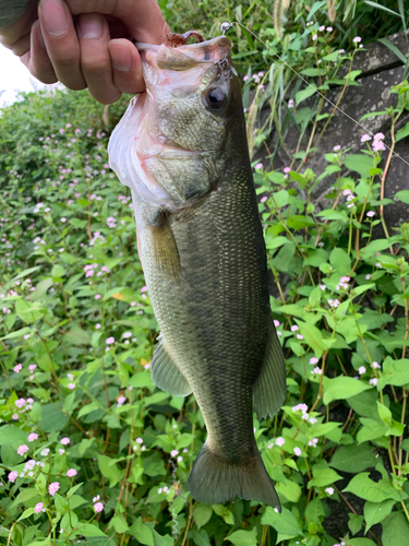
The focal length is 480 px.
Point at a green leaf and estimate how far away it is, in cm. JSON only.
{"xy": [341, 388], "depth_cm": 53.3}
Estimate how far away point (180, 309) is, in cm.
45.5
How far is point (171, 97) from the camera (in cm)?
43.4
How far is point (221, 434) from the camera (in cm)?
49.2
